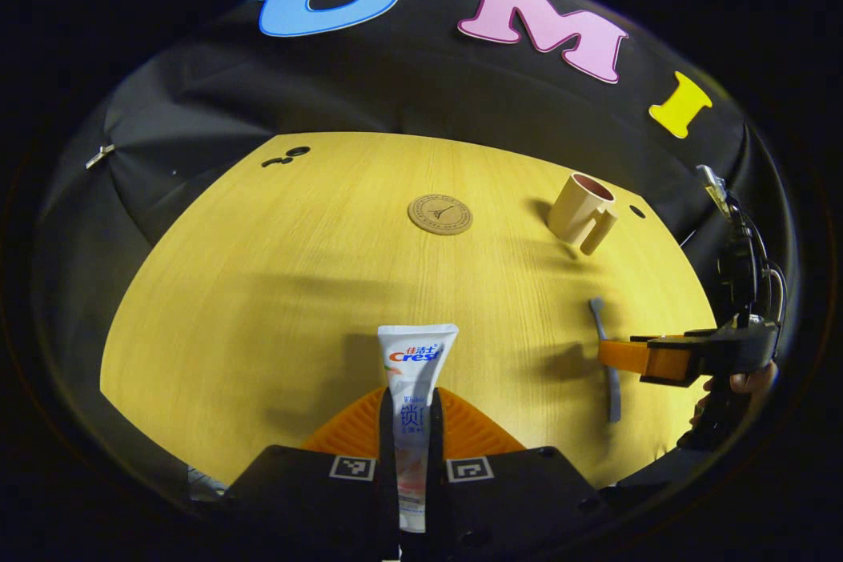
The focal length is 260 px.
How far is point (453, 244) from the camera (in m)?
0.30
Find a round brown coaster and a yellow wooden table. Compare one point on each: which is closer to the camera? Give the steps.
Round brown coaster: pixel (439, 214), depth: about 33.2 cm
Yellow wooden table: pixel (264, 291), depth: about 22.6 cm
Comparison: 22.6 < 33.2
Closer: yellow wooden table
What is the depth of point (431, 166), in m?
0.43
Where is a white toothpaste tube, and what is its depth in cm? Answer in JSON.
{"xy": [413, 370], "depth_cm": 13.2}
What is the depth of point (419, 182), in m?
0.38
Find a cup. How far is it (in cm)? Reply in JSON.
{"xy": [581, 208], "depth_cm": 27.5}
